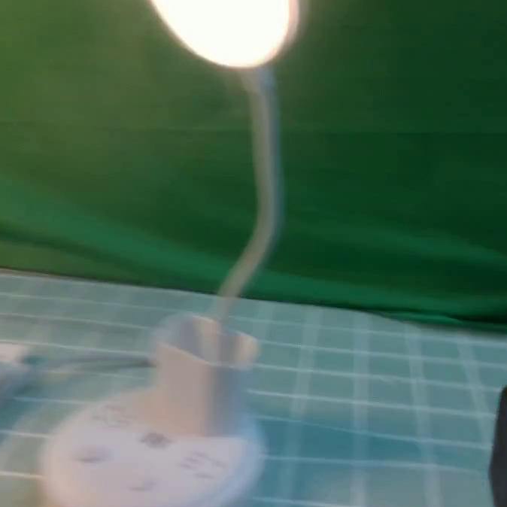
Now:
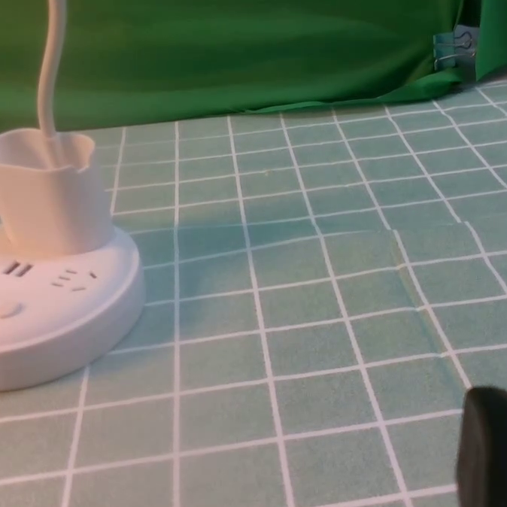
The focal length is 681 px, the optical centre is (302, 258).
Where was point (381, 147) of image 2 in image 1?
[502, 379]
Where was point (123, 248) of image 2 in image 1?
[248, 441]
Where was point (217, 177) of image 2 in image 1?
[342, 373]
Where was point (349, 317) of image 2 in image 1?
out of view
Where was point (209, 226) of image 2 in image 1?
[325, 427]
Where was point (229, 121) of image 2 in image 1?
[363, 318]
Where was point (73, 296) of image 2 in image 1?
[197, 482]
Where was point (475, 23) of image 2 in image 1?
out of view
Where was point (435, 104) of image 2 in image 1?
out of view
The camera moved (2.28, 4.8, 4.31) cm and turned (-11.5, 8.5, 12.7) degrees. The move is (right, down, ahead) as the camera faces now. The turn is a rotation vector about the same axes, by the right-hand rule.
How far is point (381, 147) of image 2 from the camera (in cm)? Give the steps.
Same point in image 1: (502, 379)
Lens distortion: small
With the camera's turn undone = (502, 379) rotated by (11.5, -8.5, -12.7) degrees = (401, 206)
Parallax in y = 206 - 147 = 59 px
Pixels from centre = 206 - 258 = -52 px
Depth = (focal length · move down - pixels from centre · move ahead) / parallax = (681 · 4.8 - (-52) · 4.31) / 59 = (3268.8 - (-224.12)) / 59 = 3492.92 / 59 = 59.2 cm
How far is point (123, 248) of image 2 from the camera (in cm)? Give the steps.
Same point in image 1: (248, 441)
Lens distortion: small
With the camera's turn undone = (248, 441) rotated by (11.5, -8.5, -12.7) degrees = (175, 321)
Parallax in y = 321 - 248 = 73 px
Pixels from centre = 321 - 258 = 63 px
Depth = (focal length · move down - pixels from centre · move ahead) / parallax = (681 · 4.8 - 63 · 4.31) / 73 = (3268.8 - 271.53) / 73 = 2997.27 / 73 = 41.1 cm
